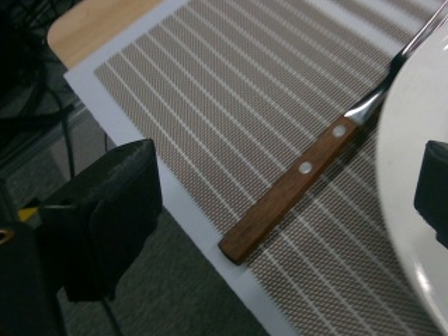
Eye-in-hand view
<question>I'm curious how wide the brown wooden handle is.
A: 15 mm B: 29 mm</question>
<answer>A</answer>
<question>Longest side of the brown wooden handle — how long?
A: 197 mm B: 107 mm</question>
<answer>B</answer>
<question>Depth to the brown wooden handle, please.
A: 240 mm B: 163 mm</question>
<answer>B</answer>
